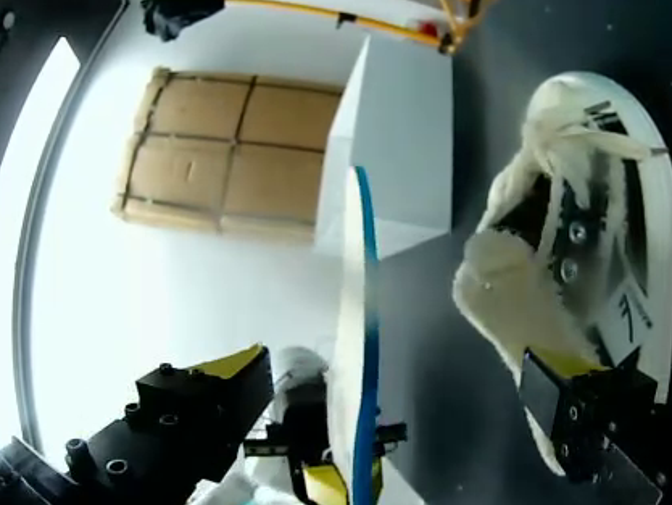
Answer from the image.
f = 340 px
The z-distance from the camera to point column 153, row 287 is 1.49 metres.
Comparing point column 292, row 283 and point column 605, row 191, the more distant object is point column 292, row 283.
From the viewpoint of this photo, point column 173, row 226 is 1.49 metres away.
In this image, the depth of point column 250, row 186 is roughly 1.48 metres.
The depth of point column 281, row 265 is 1.59 metres.
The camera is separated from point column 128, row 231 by 1.51 metres.
